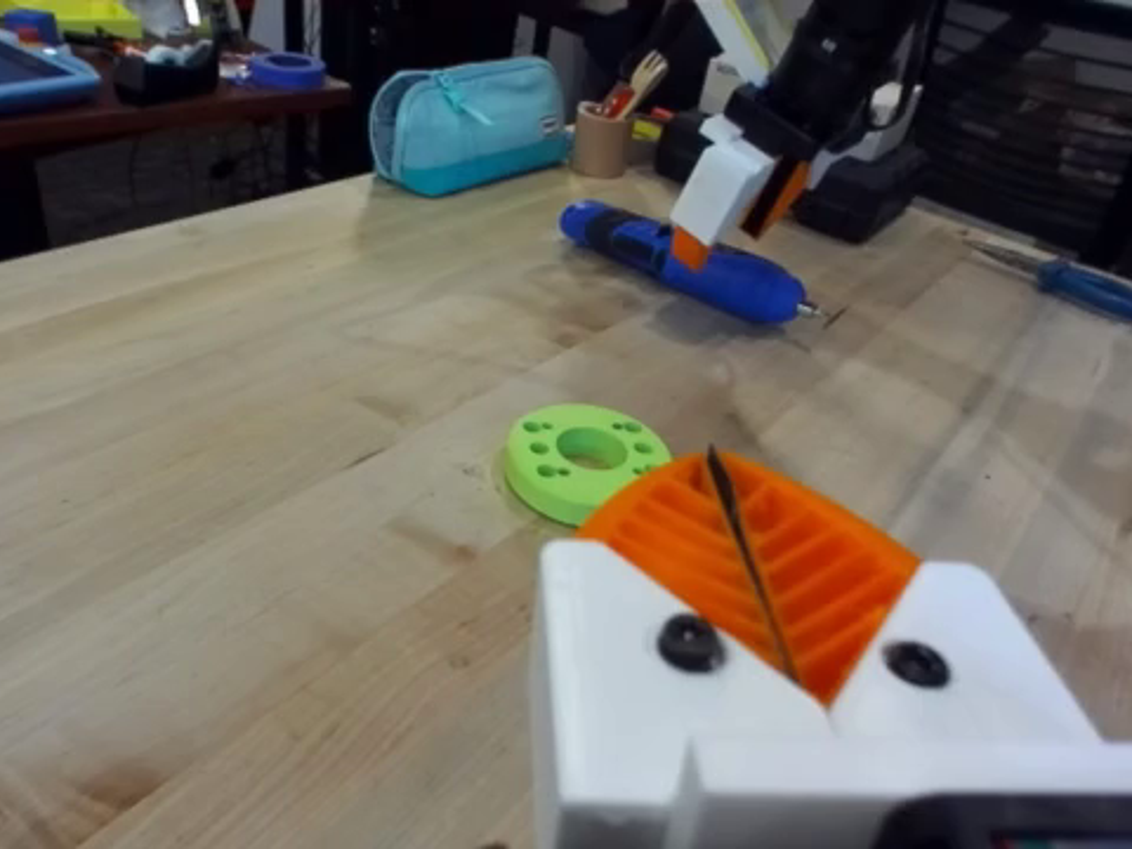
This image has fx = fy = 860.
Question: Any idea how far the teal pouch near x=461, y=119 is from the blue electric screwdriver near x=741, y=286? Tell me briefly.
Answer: Approximately 0.290 metres.

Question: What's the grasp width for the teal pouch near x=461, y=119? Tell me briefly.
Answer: That'd be about 0.099 metres.

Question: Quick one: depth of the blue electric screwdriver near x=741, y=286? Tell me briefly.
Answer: About 0.607 metres.

